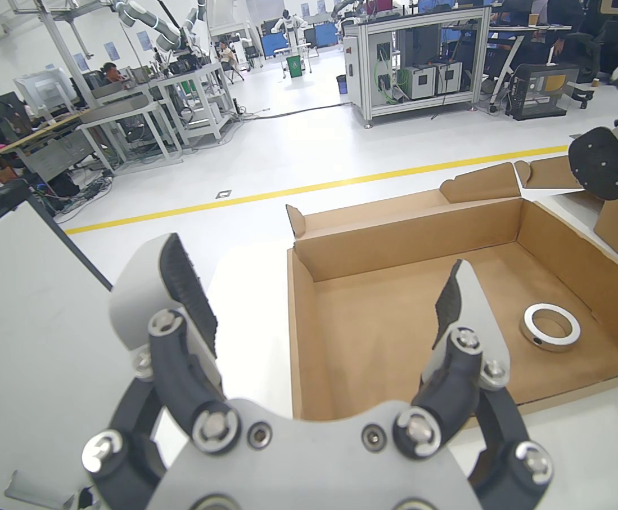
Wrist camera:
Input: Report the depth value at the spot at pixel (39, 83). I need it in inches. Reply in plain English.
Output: Around 116.0 inches.
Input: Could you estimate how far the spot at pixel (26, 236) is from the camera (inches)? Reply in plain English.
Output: It's about 15.3 inches away.
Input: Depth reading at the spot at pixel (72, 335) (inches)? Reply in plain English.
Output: 17.1 inches, roughly.
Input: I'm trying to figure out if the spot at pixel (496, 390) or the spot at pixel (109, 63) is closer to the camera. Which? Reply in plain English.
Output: The spot at pixel (496, 390), by the look of it.
